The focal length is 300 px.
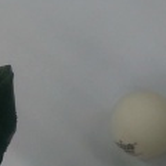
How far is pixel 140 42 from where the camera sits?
232mm

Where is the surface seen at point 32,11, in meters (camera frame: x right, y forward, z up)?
(-0.042, 0.256, 0.060)

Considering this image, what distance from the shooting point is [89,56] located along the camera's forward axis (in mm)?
231

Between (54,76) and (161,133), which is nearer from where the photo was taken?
(161,133)

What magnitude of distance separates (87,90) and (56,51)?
42mm

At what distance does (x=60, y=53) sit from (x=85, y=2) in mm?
55

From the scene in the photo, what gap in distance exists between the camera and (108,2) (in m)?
0.253

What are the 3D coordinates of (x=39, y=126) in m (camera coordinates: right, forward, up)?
(-0.029, 0.209, -0.029)

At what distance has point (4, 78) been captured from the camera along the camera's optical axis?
3.43 inches

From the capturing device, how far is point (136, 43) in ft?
0.759

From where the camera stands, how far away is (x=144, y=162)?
191 millimetres

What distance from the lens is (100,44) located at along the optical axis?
0.768 feet

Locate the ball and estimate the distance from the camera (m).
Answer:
(143, 125), 0.163 m

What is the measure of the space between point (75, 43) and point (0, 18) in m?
0.069

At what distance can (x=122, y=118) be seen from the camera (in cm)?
16.8

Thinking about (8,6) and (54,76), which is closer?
(54,76)

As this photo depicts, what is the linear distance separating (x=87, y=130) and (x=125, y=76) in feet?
0.158
